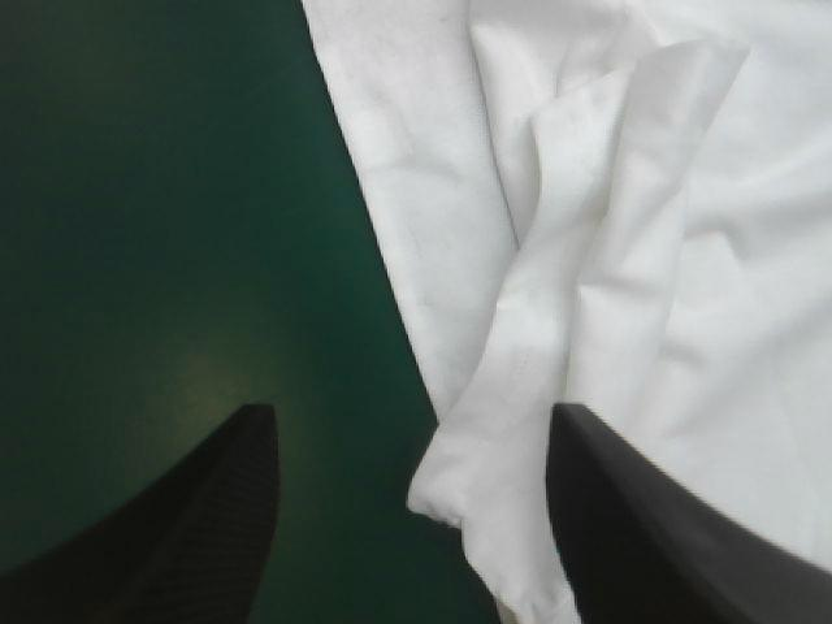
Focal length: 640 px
Along its own axes, the gripper should go toward the teal-green cover at (157, 194) by 10 centimetres to the left and 1 centimetre up.
The range from the camera to the teal-green cover at (157, 194) is 25 centimetres.
